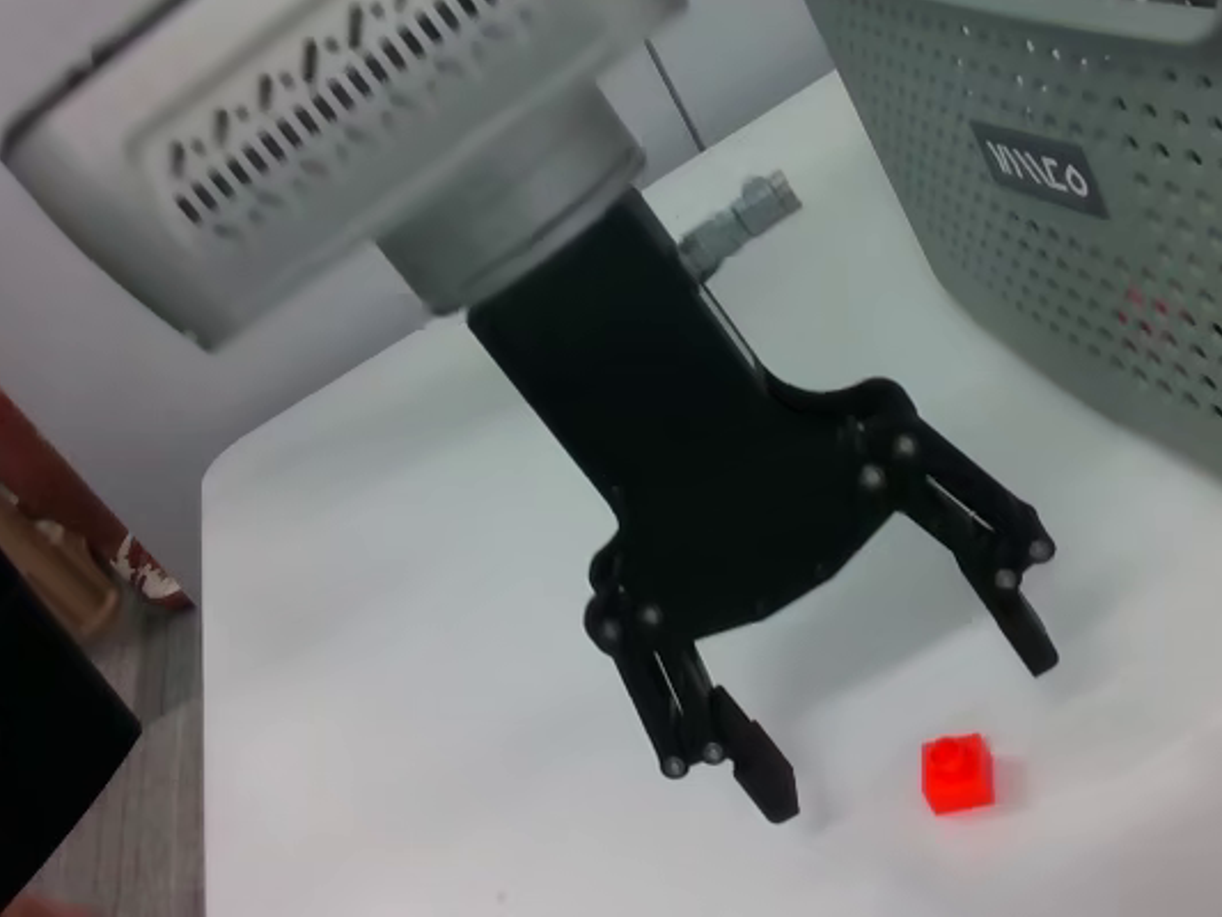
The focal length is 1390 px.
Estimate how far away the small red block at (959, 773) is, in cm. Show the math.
Physical span ≈ 1.7 cm
Edges: (923, 779), (991, 769)
Apparent span = √((991 − 923)² + (779 − 769)²) = 69 px
Depth = focal length × physical span ÷ apparent span = 1390 × 1.7 ÷ 69 = 34.2 cm
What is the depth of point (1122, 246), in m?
0.35
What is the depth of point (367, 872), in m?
0.43
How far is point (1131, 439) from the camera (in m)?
0.42
